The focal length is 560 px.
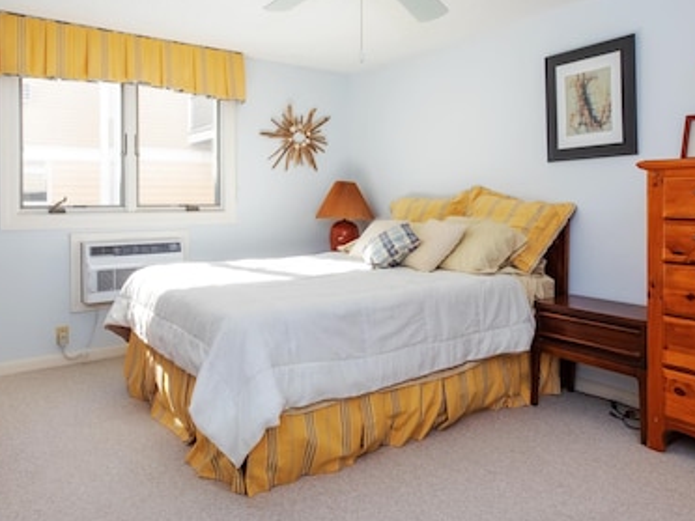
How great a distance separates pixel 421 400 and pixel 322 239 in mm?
2516

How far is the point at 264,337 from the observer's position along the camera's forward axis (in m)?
2.13

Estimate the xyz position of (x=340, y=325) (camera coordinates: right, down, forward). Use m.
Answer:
(-0.02, 0.26, 2.32)

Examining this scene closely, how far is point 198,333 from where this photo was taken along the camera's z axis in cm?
229

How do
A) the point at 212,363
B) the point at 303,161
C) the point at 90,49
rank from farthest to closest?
the point at 303,161 → the point at 90,49 → the point at 212,363

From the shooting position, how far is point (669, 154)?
2765 millimetres

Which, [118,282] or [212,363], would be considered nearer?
[212,363]

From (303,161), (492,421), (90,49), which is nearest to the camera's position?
(492,421)

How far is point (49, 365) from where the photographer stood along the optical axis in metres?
3.74

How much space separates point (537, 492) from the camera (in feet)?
7.07

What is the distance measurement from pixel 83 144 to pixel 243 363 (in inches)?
101

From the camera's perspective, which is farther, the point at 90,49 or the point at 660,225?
the point at 90,49

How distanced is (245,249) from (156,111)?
1248mm

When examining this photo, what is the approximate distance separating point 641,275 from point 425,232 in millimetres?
1181

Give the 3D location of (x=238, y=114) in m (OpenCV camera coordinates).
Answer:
(-0.85, -1.15, 4.31)

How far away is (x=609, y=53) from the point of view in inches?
116

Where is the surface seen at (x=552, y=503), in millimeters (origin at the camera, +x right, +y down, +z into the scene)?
(735, 860, 2075)

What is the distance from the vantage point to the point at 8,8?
3256 mm

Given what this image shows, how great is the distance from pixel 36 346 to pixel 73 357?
0.24 meters

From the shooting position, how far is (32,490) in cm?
222

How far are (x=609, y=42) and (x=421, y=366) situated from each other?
204 cm

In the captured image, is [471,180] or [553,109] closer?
[553,109]

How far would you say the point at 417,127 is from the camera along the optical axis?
14.0 ft
